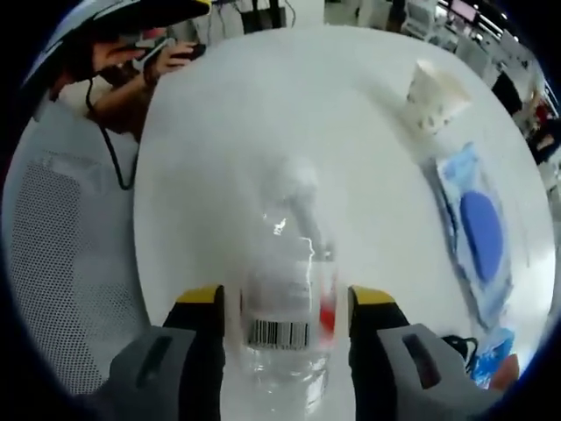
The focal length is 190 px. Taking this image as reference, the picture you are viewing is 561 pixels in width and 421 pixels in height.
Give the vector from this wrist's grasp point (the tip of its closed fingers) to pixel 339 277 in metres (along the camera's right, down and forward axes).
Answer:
(0.030, -0.002, 0.001)

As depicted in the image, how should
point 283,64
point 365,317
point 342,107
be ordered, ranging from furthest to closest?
point 283,64 > point 342,107 > point 365,317

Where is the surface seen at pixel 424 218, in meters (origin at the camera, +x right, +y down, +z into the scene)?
(0.131, 0.011, 0.138)

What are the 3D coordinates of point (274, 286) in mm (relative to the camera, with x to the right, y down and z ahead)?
(-4, 37, 81)

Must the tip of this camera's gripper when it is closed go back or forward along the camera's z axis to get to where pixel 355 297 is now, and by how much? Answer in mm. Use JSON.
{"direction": "back", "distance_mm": 42}

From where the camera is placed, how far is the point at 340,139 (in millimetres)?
170

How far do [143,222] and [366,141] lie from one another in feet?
0.81

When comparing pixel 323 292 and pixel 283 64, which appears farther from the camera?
pixel 283 64

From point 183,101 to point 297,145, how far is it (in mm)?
197

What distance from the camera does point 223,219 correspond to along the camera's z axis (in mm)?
150

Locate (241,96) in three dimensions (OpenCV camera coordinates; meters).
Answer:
(-0.055, -0.141, 0.204)

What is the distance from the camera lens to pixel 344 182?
0.15 m

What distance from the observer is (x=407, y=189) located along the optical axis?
0.15 metres

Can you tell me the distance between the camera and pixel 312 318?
0.251 feet

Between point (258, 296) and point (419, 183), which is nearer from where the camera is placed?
point (258, 296)

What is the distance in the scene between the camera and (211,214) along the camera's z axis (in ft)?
0.50

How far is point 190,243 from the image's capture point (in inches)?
5.69

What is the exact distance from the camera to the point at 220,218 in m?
0.15

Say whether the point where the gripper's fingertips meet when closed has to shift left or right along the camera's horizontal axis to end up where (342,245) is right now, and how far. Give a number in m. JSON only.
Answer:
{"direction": "right", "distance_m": 0.034}

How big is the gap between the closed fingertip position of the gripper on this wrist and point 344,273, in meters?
0.04

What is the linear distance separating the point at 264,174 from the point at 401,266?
0.469ft

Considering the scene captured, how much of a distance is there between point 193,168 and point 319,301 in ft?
0.54

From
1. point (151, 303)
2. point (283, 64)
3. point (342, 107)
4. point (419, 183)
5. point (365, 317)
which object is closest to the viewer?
point (365, 317)

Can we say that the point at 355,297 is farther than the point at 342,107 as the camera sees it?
No

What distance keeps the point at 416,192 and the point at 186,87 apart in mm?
356

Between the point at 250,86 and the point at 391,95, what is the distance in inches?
7.79

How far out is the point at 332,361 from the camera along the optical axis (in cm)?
10.5
